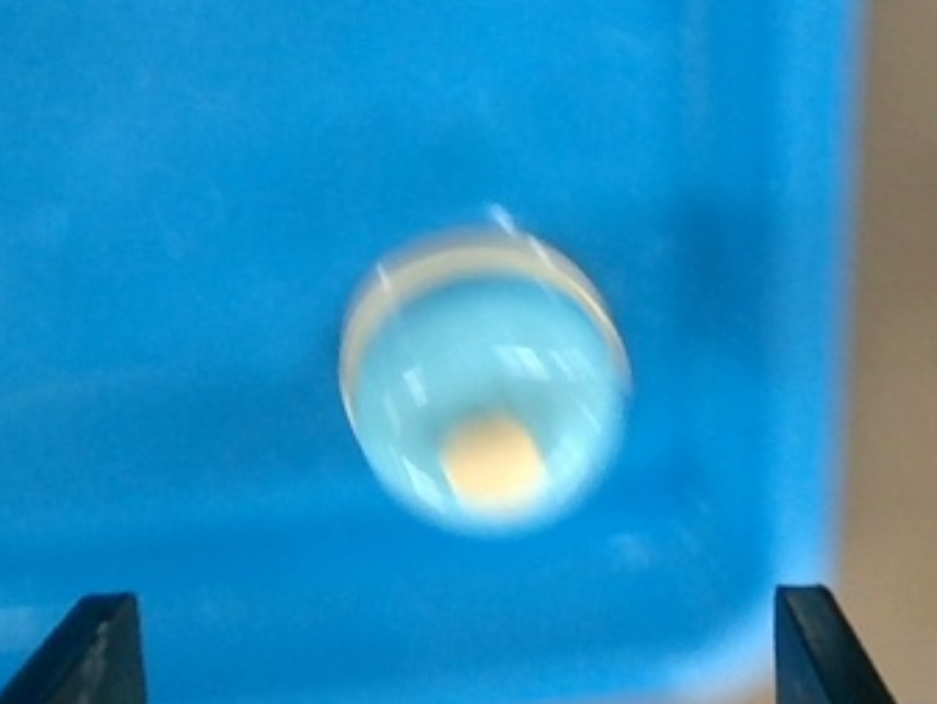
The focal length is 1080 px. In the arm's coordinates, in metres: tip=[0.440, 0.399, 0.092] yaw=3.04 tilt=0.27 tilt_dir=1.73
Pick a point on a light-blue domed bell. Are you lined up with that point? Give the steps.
Light-blue domed bell: pixel (479, 382)
Spot straight below the gripper: (451, 410)
Offset right in the picture ≈ 0.007 m
Offset up in the picture ≈ 0.004 m
Picture right, in the arm's axes = (cos(yaw), sin(yaw)) = (cos(3.04), sin(3.04)) = (-0.995, 0.101)
Picture up, in the arm's axes = (-sin(yaw), cos(yaw)) = (-0.101, -0.995)
Move = offset right · picture right + offset up · picture up = 0.007 · (-0.995, 0.101) + 0.004 · (-0.101, -0.995) = (-0.007, -0.003) m
Target = tip + move = (0.440, 0.399) + (-0.007, -0.003) = (0.433, 0.396) m
Length of the move = √((-0.007)² + (-0.003)²) = 0.008 m
Lined up (within 0.02 m)? 0.008 < 0.02, so yes
